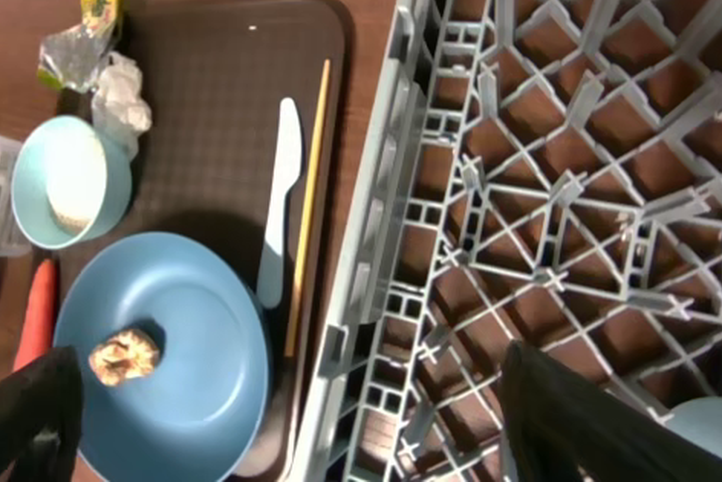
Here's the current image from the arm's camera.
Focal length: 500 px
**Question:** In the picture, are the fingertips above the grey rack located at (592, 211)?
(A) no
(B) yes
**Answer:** A

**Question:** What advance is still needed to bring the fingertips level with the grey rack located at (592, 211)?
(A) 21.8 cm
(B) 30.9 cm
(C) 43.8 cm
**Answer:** A

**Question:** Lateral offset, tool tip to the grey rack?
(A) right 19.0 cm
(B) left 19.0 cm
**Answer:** A

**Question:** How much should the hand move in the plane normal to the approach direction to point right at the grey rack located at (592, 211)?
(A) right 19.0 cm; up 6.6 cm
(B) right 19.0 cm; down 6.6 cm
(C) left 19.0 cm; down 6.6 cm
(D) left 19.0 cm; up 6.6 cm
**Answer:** B

